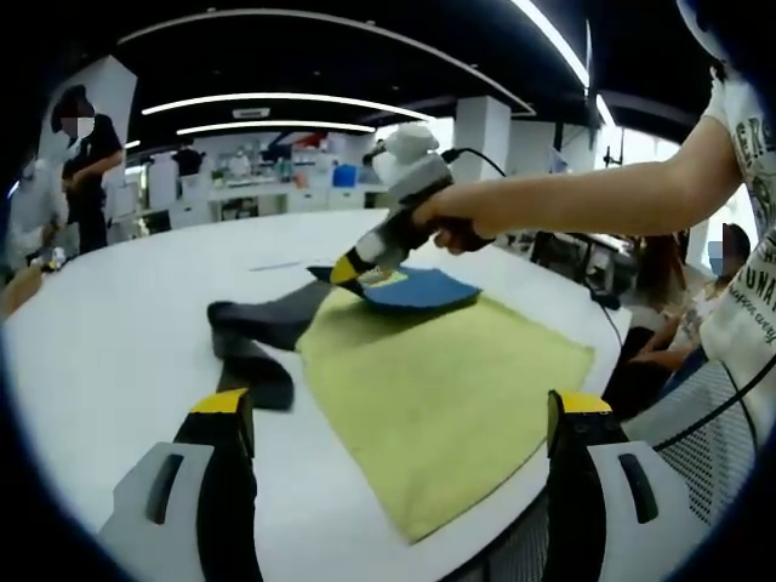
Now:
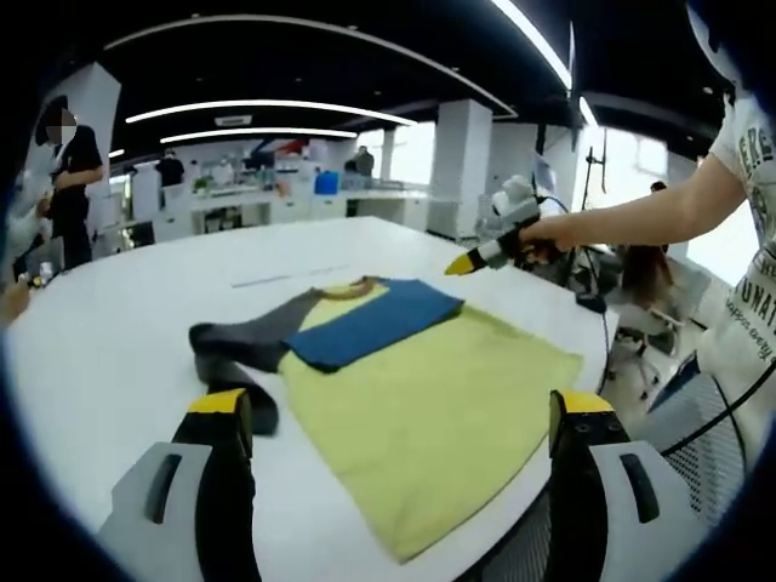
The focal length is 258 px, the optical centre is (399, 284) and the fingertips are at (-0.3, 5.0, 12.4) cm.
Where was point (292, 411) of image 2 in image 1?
[308, 389]
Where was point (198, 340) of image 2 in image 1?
[216, 316]
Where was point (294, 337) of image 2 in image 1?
[312, 318]
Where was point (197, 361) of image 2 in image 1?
[214, 338]
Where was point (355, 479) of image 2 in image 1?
[367, 457]
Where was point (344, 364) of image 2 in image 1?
[361, 346]
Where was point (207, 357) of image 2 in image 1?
[225, 333]
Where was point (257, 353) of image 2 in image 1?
[275, 332]
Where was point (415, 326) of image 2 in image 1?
[432, 312]
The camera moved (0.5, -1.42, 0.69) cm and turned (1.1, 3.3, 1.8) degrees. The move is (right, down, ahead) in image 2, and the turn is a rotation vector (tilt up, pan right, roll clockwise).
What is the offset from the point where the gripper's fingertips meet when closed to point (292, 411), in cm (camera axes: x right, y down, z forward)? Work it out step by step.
Same point in image 1: (308, 389)
Lens distortion: too large to triangulate
Estimated depth ~ 22.4 cm
Right of the camera ~ -10.9 cm
Down from the camera ~ 12.9 cm
From the fingertips = (right, down, depth) - fingertips = (-10.9, 12.9, 22.4) - (-0.3, 5.0, 12.4) = (-10.6, 7.9, 10.0) cm
Between the fingers? no
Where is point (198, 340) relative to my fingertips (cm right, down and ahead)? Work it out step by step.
Same point in image 1: (216, 316)
Lens distortion: too large to triangulate
Estimated depth ~ 23.7 cm
Right of the camera ~ -24.4 cm
Down from the camera ~ 6.7 cm
From the fingertips = (right, down, depth) - fingertips = (-24.4, 6.7, 23.7) - (-0.3, 5.0, 12.4) = (-24.1, 1.7, 11.3) cm
Between the fingers? no
